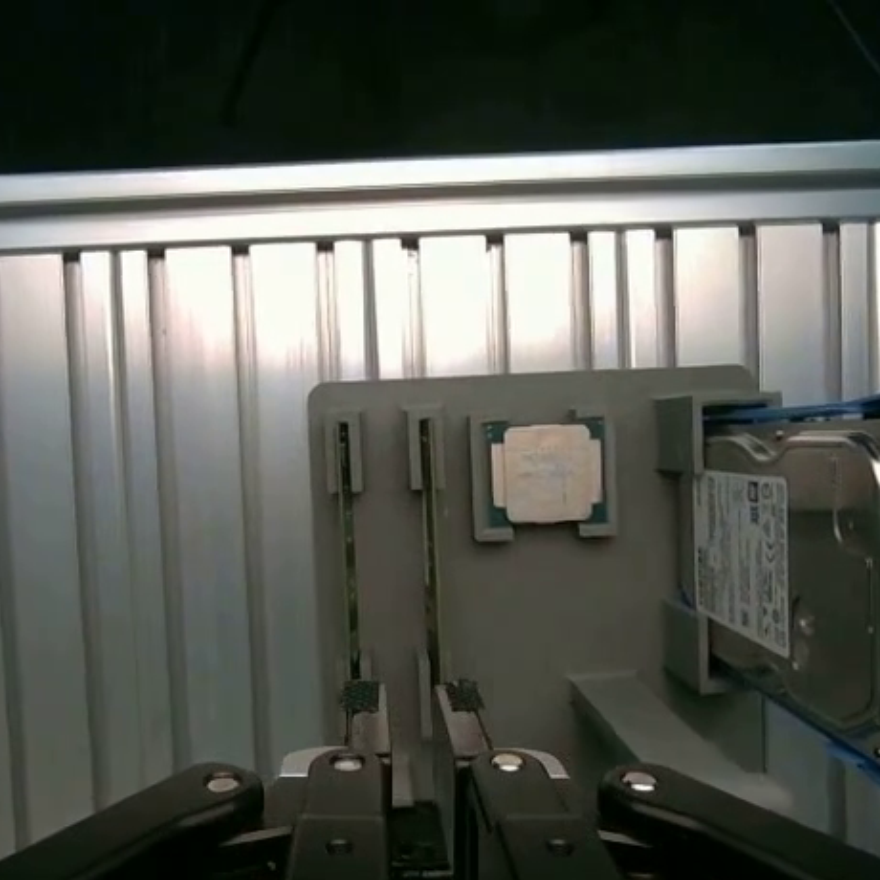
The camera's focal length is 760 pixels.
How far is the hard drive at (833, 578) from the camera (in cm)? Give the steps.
Real size ≈ 9.9 cm
Endpoints: (831, 420), (837, 739)
Size in pixels = √((837 − 831)² + (739 − 420)²) = 319 px
Distance from the camera = focal length × real size ÷ size in pixels = 760 × 9.9 ÷ 319 = 23.6 cm
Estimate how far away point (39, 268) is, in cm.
35.4
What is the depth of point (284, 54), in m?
1.122
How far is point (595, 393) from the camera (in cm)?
34.8
